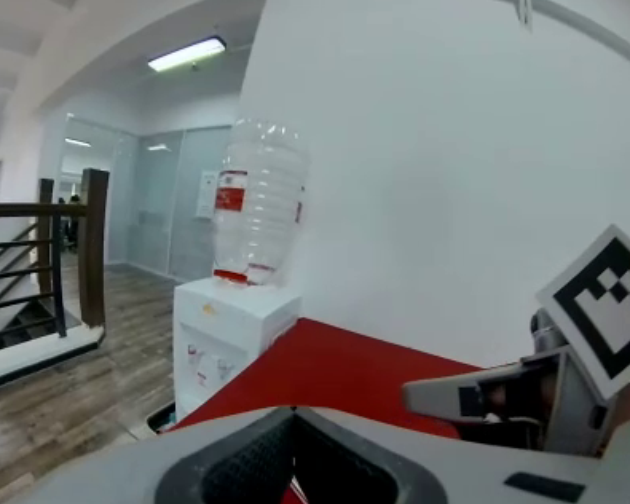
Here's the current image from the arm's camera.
Question: Tell me how much more distant point <203, 139> is than point <300, 385>.
A: 278 centimeters
B: 73 centimeters
C: 143 centimeters
D: 37 centimeters
Answer: A

Question: depth from camera for point <114, 420>
A: 232 centimeters
B: 395 centimeters
C: 80 centimeters
D: 136 centimeters
Answer: C

Question: What's the z-distance of point <426, 426> from the camera?
A: 36 centimeters
B: 54 centimeters
Answer: A

Question: Pick the nearer of point <131, 343> and point <206, 128>.
A: point <131, 343>
B: point <206, 128>
Answer: A

Question: Estimate depth: point <511, 302>.
A: 63 centimeters
B: 120 centimeters
Answer: A

